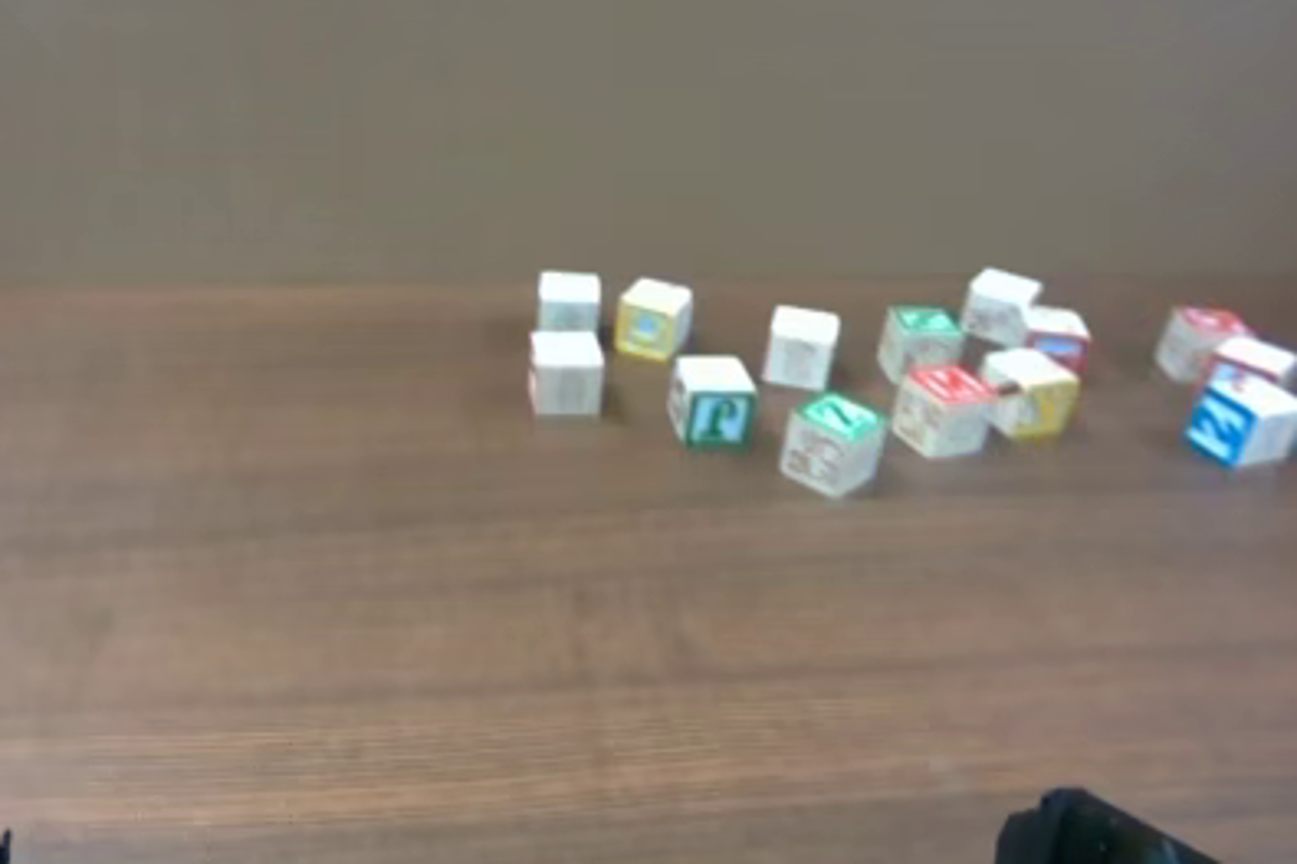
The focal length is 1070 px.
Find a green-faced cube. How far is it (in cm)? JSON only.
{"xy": [710, 382], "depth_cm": 46.9}
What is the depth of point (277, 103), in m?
0.560
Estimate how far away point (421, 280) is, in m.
0.617
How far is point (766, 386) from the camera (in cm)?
52.7
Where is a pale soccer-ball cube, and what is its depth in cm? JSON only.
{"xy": [832, 425], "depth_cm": 43.8}
